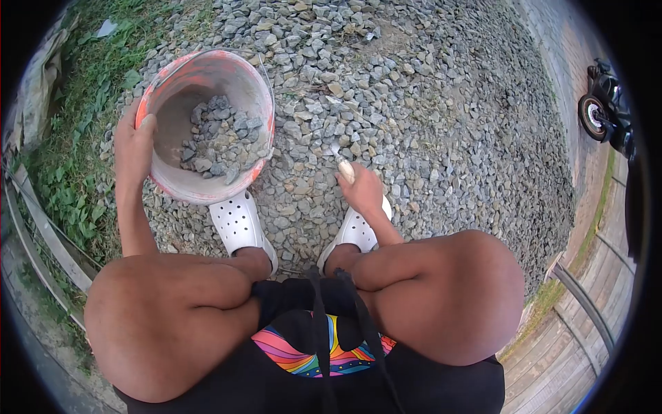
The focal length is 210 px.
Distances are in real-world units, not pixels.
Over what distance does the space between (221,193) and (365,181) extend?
0.280 metres

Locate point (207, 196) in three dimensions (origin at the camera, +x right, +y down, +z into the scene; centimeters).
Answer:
(-17.4, -2.0, 29.7)

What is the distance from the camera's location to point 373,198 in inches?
16.67

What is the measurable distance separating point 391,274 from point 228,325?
16.6cm

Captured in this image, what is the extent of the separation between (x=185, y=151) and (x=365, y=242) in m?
0.447

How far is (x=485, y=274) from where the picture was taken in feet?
0.381

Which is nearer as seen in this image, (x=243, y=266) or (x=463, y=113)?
(x=243, y=266)

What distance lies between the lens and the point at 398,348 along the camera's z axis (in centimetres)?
14.1

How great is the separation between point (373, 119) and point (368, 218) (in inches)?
9.21

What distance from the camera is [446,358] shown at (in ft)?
0.377

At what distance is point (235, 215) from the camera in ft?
1.442

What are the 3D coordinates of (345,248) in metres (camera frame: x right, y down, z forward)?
(0.061, 0.089, 0.474)

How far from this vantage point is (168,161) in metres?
0.351

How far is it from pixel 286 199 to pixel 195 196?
257 millimetres

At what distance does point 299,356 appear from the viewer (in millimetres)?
160

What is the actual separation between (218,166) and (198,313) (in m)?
0.280

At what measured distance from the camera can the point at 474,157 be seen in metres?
0.508

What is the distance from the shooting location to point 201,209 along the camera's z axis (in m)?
0.481

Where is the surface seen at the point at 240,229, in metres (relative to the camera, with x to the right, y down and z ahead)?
(-0.172, 0.045, 0.441)

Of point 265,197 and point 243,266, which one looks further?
point 265,197
